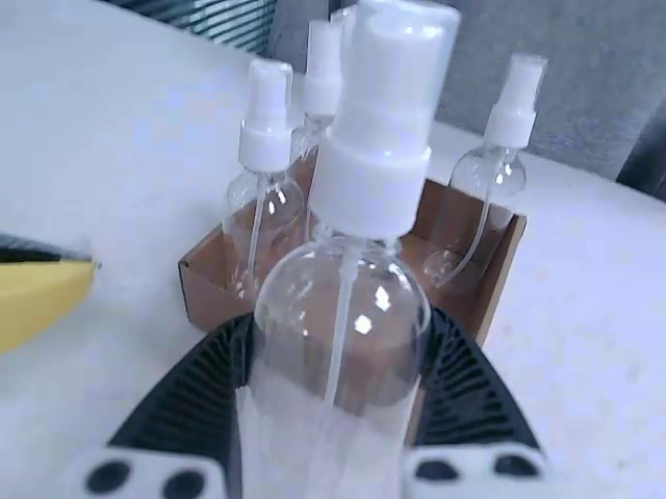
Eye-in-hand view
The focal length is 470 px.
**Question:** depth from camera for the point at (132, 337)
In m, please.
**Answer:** Roughly 0.273 meters from the viewpoint.

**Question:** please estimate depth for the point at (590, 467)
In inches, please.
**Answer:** 10.4 inches, roughly.

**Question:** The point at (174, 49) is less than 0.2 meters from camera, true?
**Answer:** No.

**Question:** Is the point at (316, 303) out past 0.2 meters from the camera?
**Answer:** No.

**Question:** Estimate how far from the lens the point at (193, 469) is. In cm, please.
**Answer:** I'd estimate 7.3 centimeters.

